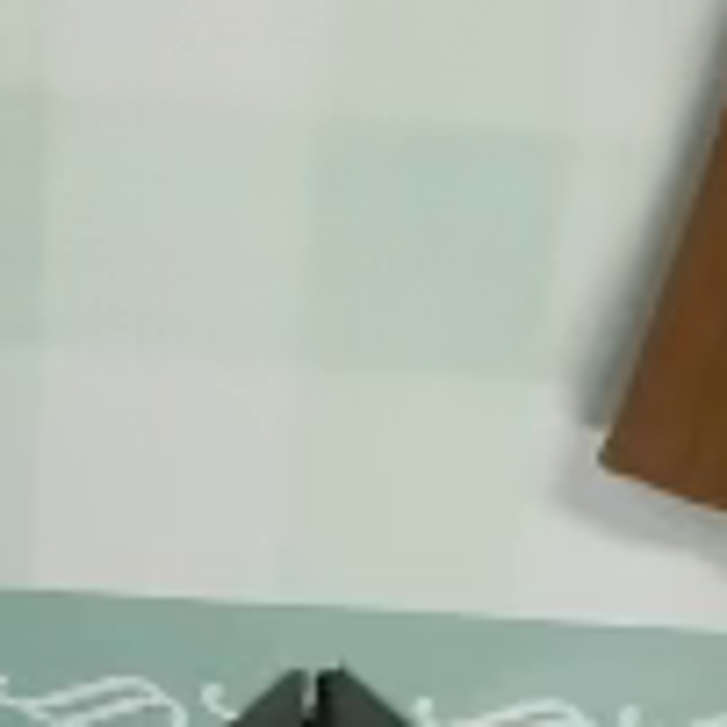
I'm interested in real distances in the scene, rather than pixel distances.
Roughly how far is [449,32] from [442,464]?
7.2 cm

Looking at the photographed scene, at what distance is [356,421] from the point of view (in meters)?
0.28

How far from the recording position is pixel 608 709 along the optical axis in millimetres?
295

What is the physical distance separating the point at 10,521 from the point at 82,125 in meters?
0.07

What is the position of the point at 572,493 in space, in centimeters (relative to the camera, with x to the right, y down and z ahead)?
(3.6, 2.2, 28.5)

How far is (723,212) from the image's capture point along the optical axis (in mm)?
275

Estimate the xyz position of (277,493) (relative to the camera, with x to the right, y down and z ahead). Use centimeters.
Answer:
(-1.5, 2.2, 27.8)

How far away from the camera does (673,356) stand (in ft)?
0.91

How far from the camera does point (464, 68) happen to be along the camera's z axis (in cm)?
26.7

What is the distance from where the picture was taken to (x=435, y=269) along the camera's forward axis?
0.27m

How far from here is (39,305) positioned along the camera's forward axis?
0.27m

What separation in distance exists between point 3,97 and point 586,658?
0.455ft

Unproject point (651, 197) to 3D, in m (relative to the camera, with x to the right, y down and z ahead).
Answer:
(0.047, -0.027, 0.276)

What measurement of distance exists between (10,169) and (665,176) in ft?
0.35

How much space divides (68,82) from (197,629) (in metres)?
0.10

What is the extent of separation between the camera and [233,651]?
11.18 inches

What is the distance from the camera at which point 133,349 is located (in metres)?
0.27

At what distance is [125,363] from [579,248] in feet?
0.25
